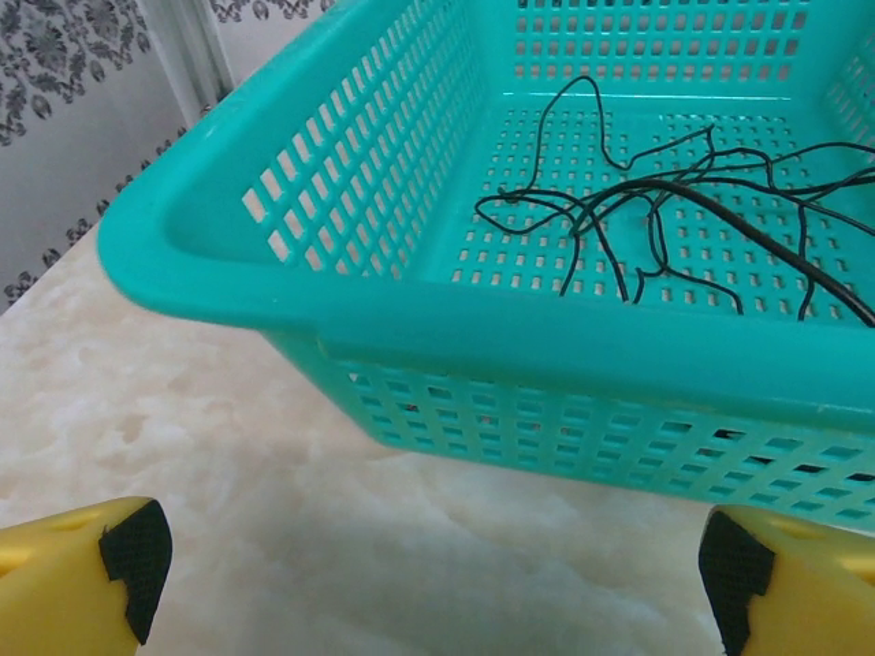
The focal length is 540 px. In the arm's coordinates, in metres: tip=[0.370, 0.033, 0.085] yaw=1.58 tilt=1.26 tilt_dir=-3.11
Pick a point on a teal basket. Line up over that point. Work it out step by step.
Teal basket: pixel (308, 219)
Where the gripper would land: (447, 652)
Offset right in the picture: about -0.039 m
Offset up in the picture: about 0.100 m
Picture right, in the arm's axes = (cos(yaw), sin(yaw)) = (cos(1.58), sin(1.58)) = (-0.009, 1.000)
Picture up, in the arm's axes = (-sin(yaw), cos(yaw)) = (-1.000, -0.009)
Move = offset right * picture right + offset up * picture up = -0.039 * (-0.009, 1.000) + 0.100 * (-1.000, -0.009) = (-0.100, -0.040) m
Target = tip + move = (0.370, 0.033) + (-0.100, -0.040) = (0.270, -0.007) m
Length of the move = sqrt((-0.100)^2 + (-0.040)^2) = 0.108 m
Already lined up (within 0.02 m)? 0.108 >= 0.02, so no
